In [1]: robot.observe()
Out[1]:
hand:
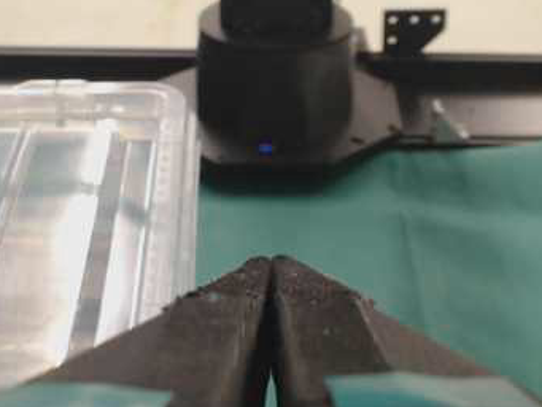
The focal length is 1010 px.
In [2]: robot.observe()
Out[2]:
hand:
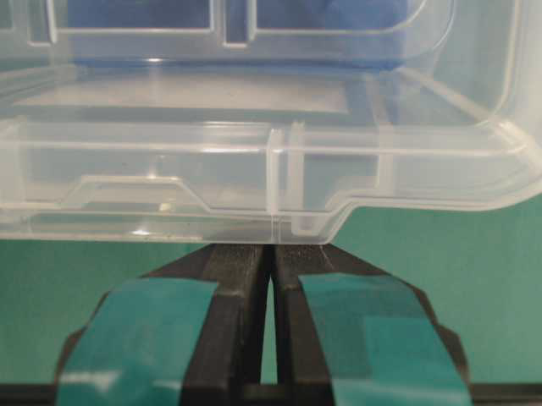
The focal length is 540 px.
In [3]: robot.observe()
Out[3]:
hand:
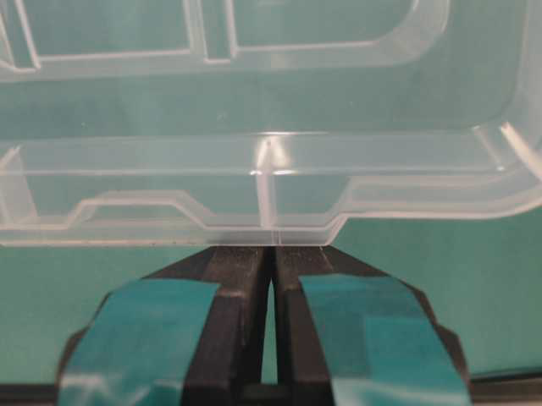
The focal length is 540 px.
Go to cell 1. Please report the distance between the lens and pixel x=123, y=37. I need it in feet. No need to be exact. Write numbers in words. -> eight feet
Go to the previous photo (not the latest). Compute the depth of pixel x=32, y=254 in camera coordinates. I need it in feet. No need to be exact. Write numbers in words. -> one foot
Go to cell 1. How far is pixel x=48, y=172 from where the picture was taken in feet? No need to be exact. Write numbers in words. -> two feet
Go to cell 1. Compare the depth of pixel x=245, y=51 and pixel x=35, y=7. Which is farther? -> pixel x=35, y=7
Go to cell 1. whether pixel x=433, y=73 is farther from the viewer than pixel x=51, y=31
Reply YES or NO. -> NO
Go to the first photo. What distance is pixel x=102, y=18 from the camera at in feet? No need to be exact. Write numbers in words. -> nine feet
